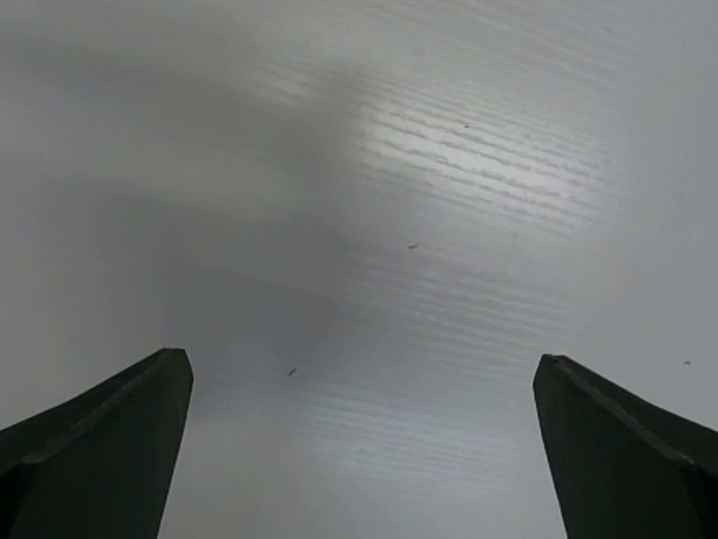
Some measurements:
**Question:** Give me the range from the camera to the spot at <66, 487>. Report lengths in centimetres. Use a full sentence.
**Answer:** Measured from the camera, the spot at <66, 487> is 9.1 centimeters away.

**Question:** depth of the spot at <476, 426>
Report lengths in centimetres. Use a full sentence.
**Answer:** From where the picture was taken, the spot at <476, 426> is about 25.9 centimeters away.

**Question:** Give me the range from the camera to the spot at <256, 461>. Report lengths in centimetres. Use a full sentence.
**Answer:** The spot at <256, 461> appears at a camera distance of 25.8 centimeters.

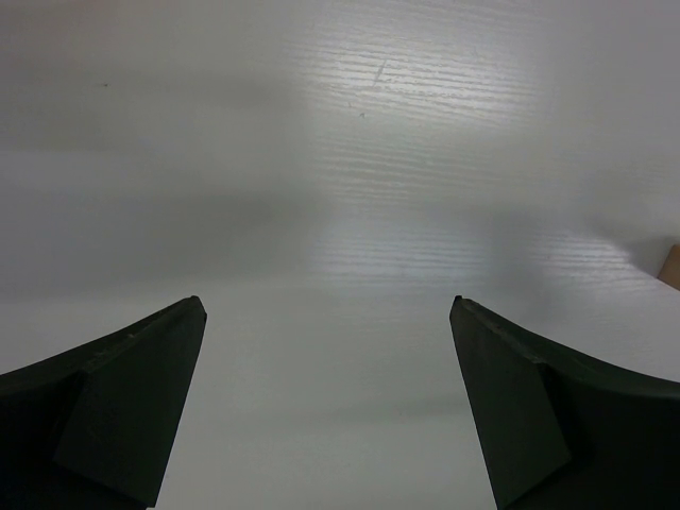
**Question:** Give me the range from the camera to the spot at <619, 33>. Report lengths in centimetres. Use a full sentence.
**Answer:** Measured from the camera, the spot at <619, 33> is 22.4 centimeters away.

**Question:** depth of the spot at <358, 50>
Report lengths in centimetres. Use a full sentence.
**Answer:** From where the picture was taken, the spot at <358, 50> is about 19.8 centimeters away.

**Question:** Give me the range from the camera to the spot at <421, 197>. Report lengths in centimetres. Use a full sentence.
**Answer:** The spot at <421, 197> appears at a camera distance of 24.0 centimeters.

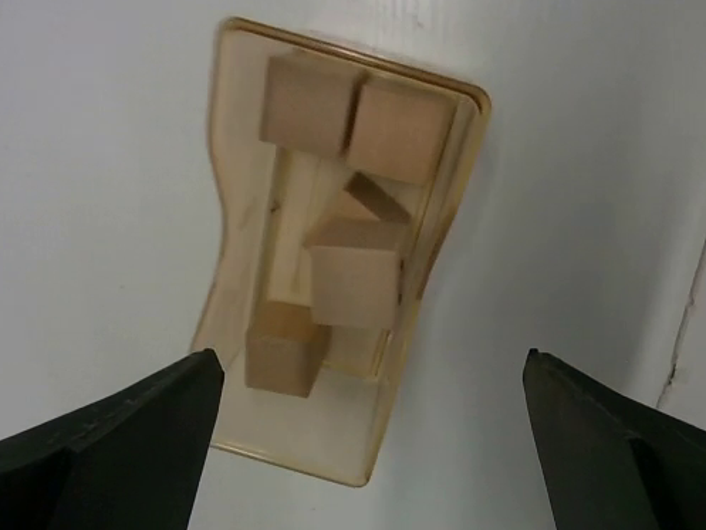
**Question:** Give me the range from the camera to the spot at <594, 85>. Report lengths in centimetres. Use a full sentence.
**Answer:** Measured from the camera, the spot at <594, 85> is 20.4 centimeters away.

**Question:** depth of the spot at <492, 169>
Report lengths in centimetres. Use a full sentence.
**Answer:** From where the picture was taken, the spot at <492, 169> is about 22.4 centimeters away.

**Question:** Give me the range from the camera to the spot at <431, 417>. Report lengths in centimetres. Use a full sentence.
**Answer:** The spot at <431, 417> appears at a camera distance of 27.7 centimeters.

